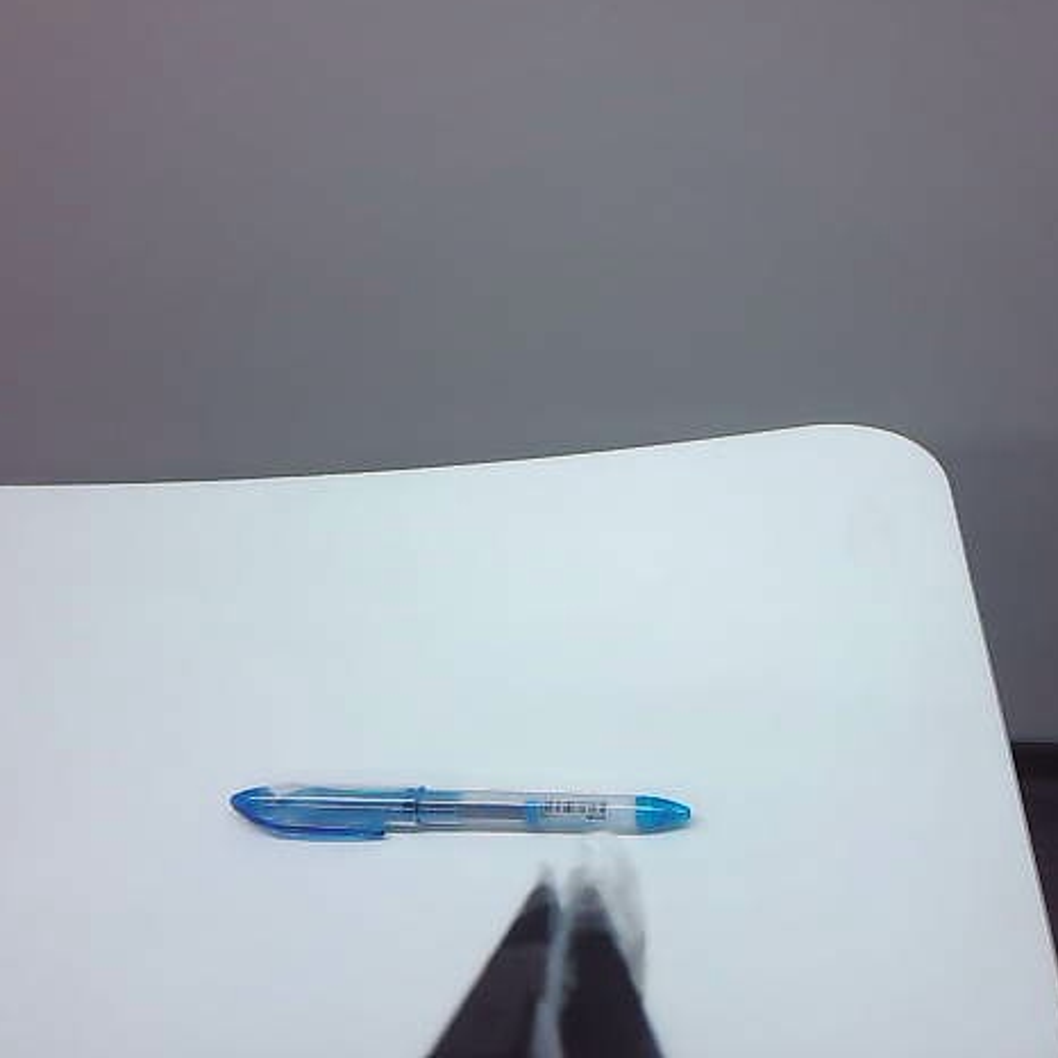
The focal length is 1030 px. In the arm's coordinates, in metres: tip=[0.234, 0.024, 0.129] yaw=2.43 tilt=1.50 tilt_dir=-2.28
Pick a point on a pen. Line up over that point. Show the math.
Pen: pixel (464, 809)
Spot straight below the gripper: below the picture
Offset right in the picture ≈ -0.074 m
Offset up in the picture ≈ 0.161 m
Picture right, in the arm's axes = (cos(yaw), sin(yaw)) = (cos(2.43), sin(2.43)) = (-0.757, 0.653)
Picture up, in the arm's axes = (-sin(yaw), cos(yaw)) = (-0.653, -0.757)
Move = offset right * picture right + offset up * picture up = -0.074 * (-0.757, 0.653) + 0.161 * (-0.653, -0.757) = (-0.049, -0.170) m
New position = tip + move = (0.234, 0.024) + (-0.049, -0.170) = (0.185, -0.146) m
Length of the move = sqrt((-0.049)^2 + (-0.170)^2) = 0.177 m
Lined up before the move (within 0.02 m)? 0.177 >= 0.02, so no
